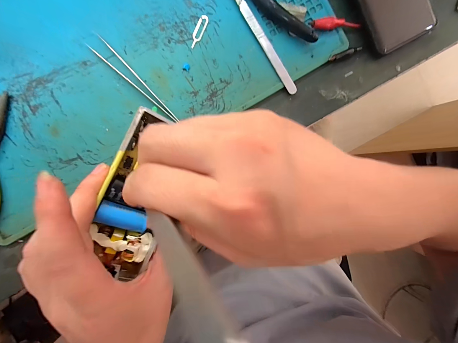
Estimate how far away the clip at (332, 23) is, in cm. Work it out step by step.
Endpoints: (313, 28), (359, 24)
Real size ≈ 4.7 cm
Size in pixels = √((359 - 313)² + (28 - 24)²) = 46 px
Focal length ≈ 200 px
Depth = focal length × real size / size in pixels = 200 × 4.7 / 46 = 20.4 cm
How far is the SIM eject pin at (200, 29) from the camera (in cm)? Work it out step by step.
Endpoints: (206, 15), (191, 48)
Real size ≈ 3.4 cm
Size in pixels = √((206 - 191)² + (48 - 15)²) = 36 px
Depth = focal length × real size / size in pixels = 200 × 3.4 / 36 = 18.9 cm
